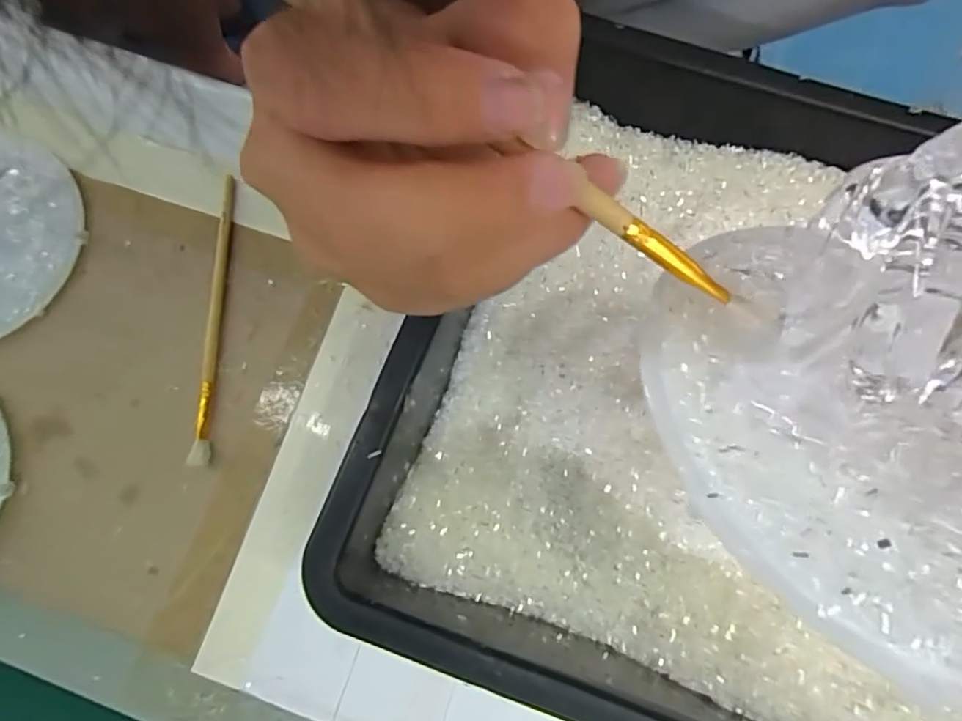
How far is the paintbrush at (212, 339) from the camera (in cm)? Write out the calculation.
Edge pixels: (236, 181), (197, 466)
Real size parallel to the image plane ≈ 16.2 cm
Apparent size = √((236 - 197)² + (466 - 181)²) = 288 px
Focal length ≈ 580 px
Distance from the camera = focal length · real size / apparent size = 580 · 16.2 / 288 = 32.6 cm
